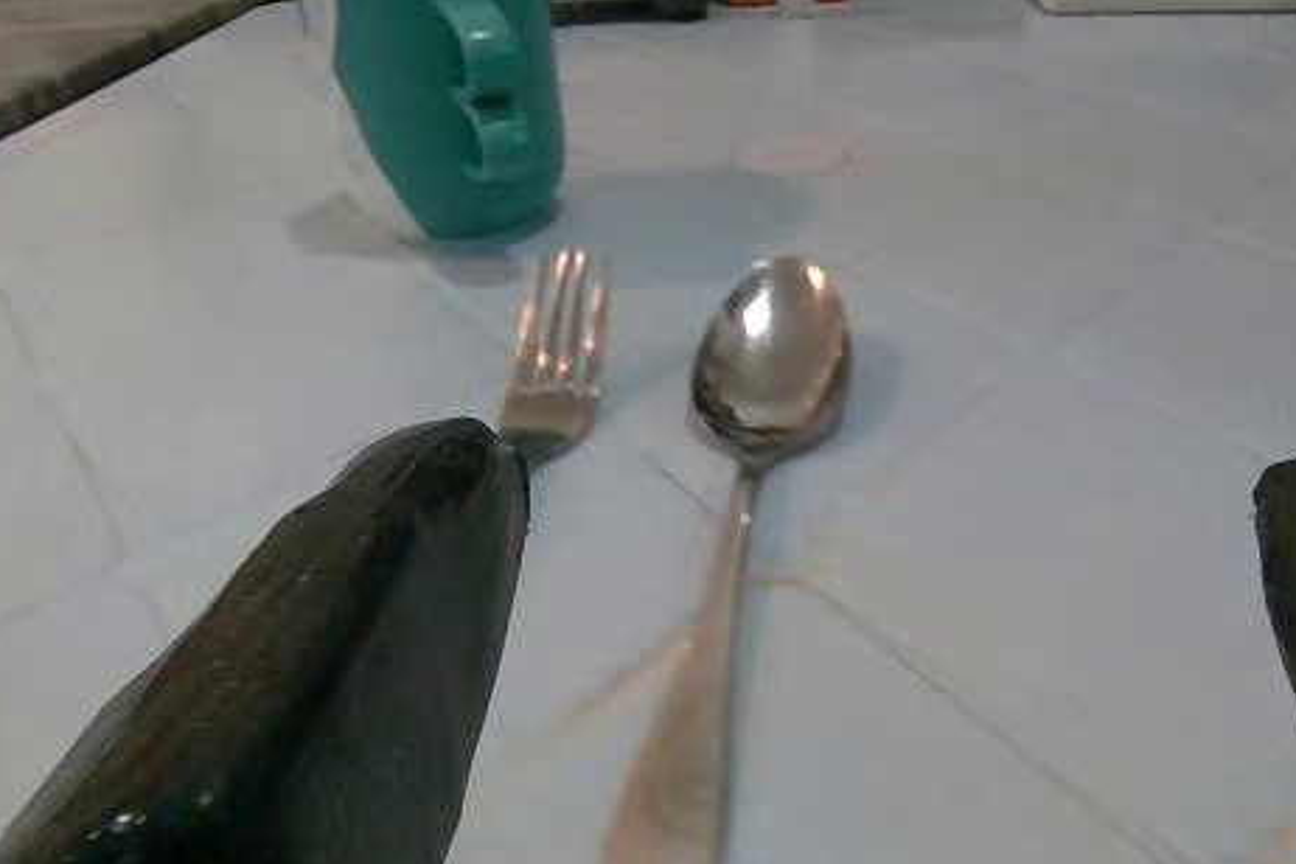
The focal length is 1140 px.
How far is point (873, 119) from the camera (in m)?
0.502
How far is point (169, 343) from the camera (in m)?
0.343
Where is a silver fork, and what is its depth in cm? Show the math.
Location: (559, 354)
Opposite edges: (516, 350), (602, 366)
Size in the image = √((602 − 516)² + (366 − 350)²) = 87 px
Actual size ≈ 2.3 cm
Distance from the camera = focal length × actual size / size in the image = 1140 × 2.3 / 87 = 30.1 cm
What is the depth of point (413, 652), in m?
0.075
